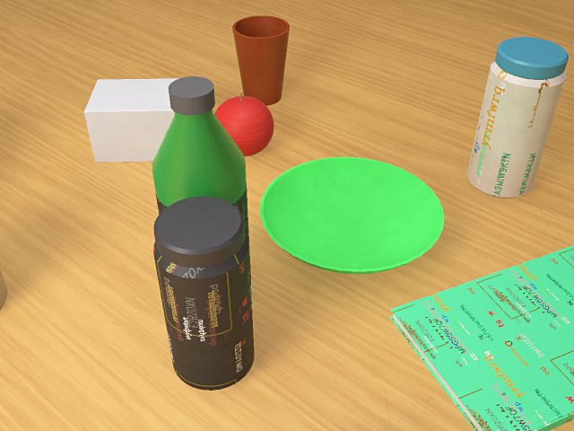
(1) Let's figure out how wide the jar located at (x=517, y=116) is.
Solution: 6.6 cm
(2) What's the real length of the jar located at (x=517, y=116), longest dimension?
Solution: 15.7 cm
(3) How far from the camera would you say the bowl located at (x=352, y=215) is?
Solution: 63.2 cm
